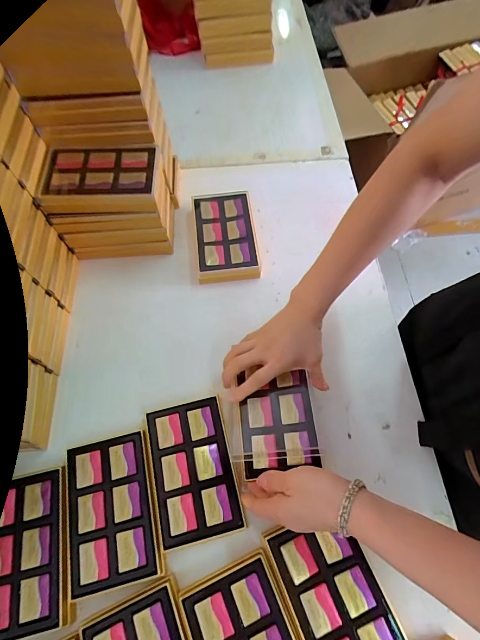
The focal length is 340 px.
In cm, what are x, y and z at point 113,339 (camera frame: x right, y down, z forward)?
(-20.8, 3.3, 55.3)

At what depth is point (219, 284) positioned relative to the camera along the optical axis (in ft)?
1.878

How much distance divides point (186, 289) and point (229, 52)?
65.5 centimetres

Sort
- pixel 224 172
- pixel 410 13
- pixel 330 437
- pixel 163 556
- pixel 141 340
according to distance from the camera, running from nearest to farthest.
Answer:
1. pixel 163 556
2. pixel 330 437
3. pixel 141 340
4. pixel 224 172
5. pixel 410 13

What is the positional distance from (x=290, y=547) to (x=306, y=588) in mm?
41

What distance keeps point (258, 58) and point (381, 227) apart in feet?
2.484

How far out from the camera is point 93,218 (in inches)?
20.43

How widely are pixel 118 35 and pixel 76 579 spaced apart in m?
0.646

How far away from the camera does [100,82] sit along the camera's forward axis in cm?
46.2

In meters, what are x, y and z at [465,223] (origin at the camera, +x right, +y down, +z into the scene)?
(1.036, -0.444, 1.550)

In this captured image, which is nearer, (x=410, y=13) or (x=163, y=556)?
(x=163, y=556)

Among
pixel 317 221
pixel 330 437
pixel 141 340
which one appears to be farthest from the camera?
pixel 317 221

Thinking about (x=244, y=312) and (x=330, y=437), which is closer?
(x=330, y=437)

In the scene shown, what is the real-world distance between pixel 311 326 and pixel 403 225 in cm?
15.2

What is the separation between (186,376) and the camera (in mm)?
535

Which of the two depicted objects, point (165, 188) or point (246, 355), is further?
point (165, 188)

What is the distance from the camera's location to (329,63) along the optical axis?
5.000ft

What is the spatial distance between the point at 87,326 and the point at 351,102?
1.231 metres

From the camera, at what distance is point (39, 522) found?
404 mm

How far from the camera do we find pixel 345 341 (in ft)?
1.741

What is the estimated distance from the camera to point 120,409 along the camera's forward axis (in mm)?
488

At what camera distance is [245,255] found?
561 millimetres

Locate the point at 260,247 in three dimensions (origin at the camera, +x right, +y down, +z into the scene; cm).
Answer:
(3.7, -13.0, 60.2)
